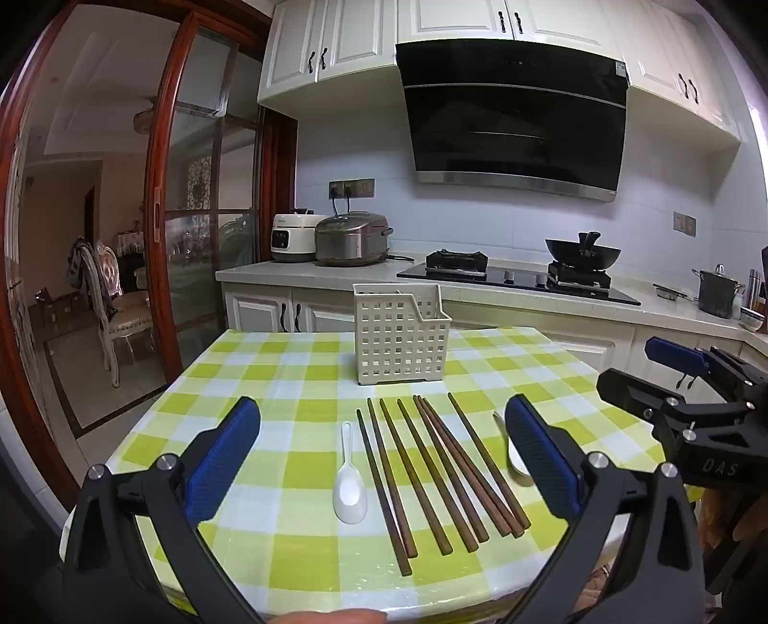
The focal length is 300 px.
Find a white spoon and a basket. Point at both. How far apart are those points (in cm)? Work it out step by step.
White spoon: pixel (350, 497), depth ~ 23.3 cm
Basket: pixel (401, 321), depth ~ 43.6 cm
Offset in the image plane ~ 16.6 cm
Depth offset = 43.6 - 23.3 = 20.3 cm
Distance = sqrt(offset in the image plane**2 + depth offset**2) = sqrt(16.6**2 + 20.3**2) = 26.2 cm
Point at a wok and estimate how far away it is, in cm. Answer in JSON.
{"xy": [585, 256], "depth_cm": 78.6}
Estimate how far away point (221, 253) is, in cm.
129.7
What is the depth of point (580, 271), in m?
0.842
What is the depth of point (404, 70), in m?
0.844
